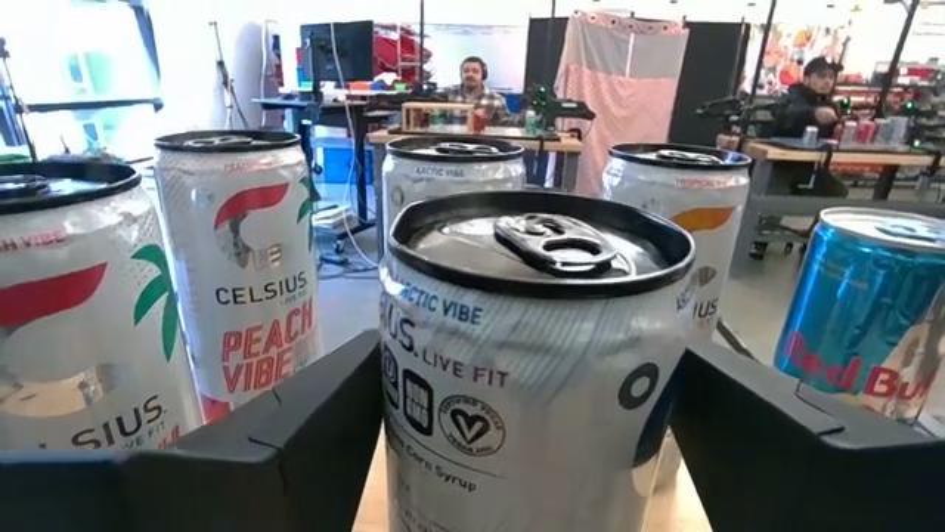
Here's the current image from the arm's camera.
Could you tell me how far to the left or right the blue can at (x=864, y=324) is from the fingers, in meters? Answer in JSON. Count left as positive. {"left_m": -0.136}
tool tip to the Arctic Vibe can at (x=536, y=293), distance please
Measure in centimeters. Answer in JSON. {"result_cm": 4.6}
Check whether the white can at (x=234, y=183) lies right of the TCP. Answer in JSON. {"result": false}
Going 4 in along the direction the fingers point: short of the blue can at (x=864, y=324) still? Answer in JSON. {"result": false}
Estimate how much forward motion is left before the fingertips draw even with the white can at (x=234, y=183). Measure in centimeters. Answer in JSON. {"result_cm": 7.7}
